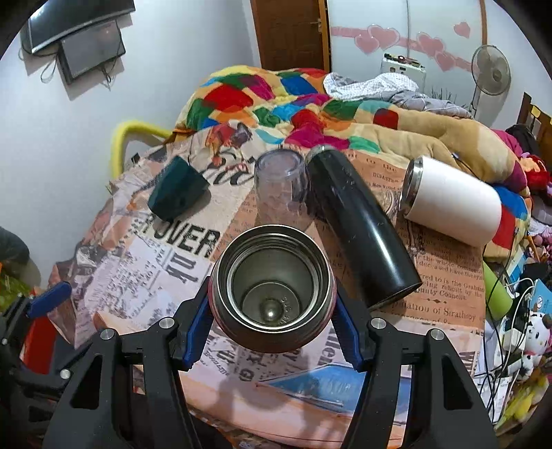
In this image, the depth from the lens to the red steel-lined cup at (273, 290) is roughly 9.5 cm.
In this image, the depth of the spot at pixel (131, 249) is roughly 29.7 cm.
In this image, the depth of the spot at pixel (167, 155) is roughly 66.7 cm.
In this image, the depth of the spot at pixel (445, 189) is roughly 17.1 cm.
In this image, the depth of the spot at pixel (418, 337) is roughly 6.3 cm.
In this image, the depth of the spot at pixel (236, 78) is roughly 69.0 cm.
